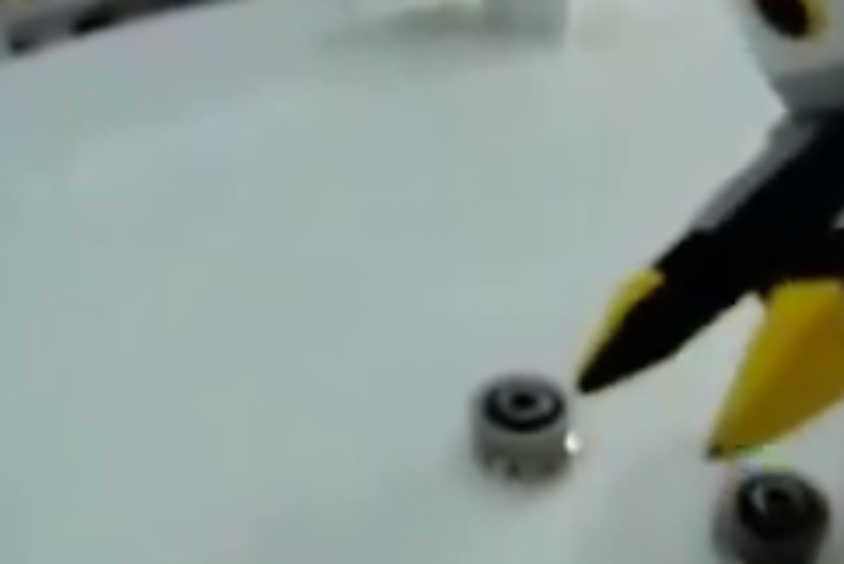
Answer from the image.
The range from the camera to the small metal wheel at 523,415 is 11 inches.
